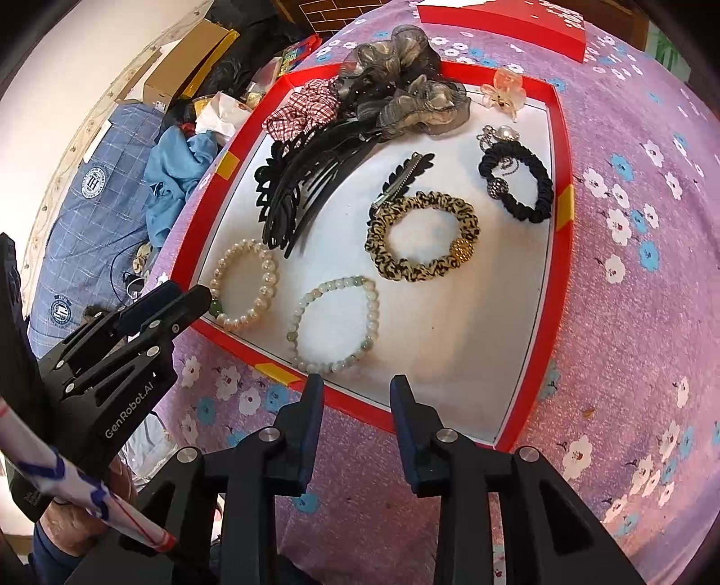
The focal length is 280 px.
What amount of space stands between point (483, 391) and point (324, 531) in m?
0.135

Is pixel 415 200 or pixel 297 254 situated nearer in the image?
pixel 415 200

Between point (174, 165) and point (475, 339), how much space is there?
914 mm

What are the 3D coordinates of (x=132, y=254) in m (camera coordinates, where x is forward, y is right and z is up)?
(0.848, -0.920, 0.232)

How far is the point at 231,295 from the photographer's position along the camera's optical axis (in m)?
0.197

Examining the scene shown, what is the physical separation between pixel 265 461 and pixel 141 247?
120.3 centimetres

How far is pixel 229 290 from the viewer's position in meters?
0.199

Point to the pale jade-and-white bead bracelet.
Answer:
[335,324]

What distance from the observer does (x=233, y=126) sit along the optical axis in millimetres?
618

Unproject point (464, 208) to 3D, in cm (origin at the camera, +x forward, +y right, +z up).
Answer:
(13.9, 6.1, 5.7)

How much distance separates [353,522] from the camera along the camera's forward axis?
13.5 centimetres

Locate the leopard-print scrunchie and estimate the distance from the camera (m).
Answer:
[422, 236], 0.154 m

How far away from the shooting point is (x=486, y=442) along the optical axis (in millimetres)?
124

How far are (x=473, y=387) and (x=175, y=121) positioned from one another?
111.8 cm

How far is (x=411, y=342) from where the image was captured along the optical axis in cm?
14.7

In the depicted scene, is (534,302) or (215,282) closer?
(534,302)

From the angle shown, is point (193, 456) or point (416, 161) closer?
point (193, 456)

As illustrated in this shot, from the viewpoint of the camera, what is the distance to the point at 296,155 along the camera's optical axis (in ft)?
0.513

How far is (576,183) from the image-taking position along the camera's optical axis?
132mm
